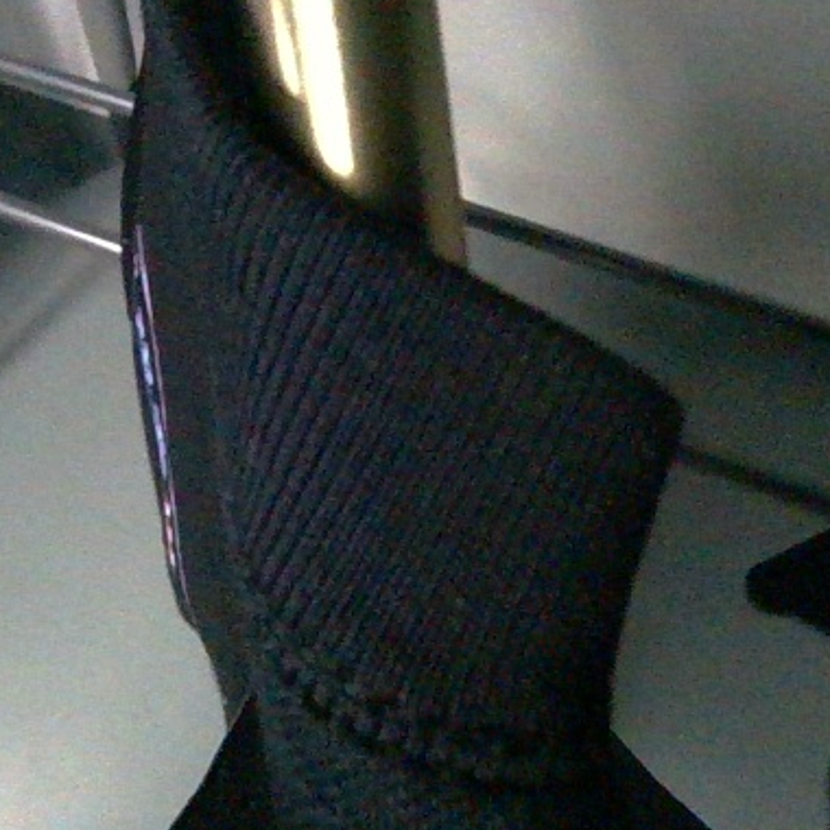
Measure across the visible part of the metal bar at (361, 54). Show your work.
Physical size ~ 1.7 cm
Endpoints: (256, 68), (440, 45)
Size in pixels = sqrt((440 - 256)**2 + (68 - 45)**2) = 185 px
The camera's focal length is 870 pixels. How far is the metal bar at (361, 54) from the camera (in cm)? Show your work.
Depth = focal length * physical size / size in pixels = 870 * 1.7 / 185 = 8.0 cm
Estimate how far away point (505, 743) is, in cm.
6.1
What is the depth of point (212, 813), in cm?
6.1
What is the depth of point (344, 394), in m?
0.063
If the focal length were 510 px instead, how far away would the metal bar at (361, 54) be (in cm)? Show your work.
Depth = focal length * physical size / size in pixels = 510 * 1.7 / 185 = 4.7 cm
